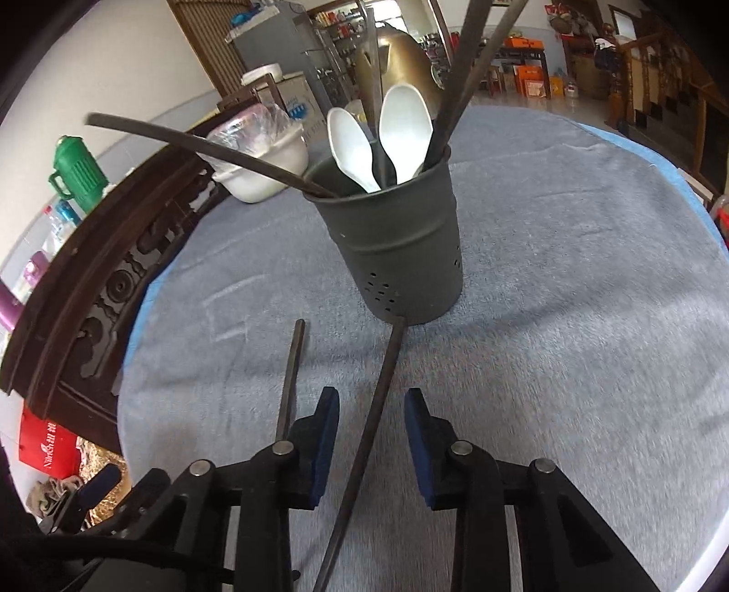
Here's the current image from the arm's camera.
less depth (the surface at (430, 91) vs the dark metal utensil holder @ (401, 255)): the dark metal utensil holder @ (401, 255)
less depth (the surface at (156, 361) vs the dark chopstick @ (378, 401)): the dark chopstick @ (378, 401)
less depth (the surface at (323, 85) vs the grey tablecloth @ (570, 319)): the grey tablecloth @ (570, 319)
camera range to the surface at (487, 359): 0.152 metres
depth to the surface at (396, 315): 0.179 metres
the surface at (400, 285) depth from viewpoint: 0.155 metres
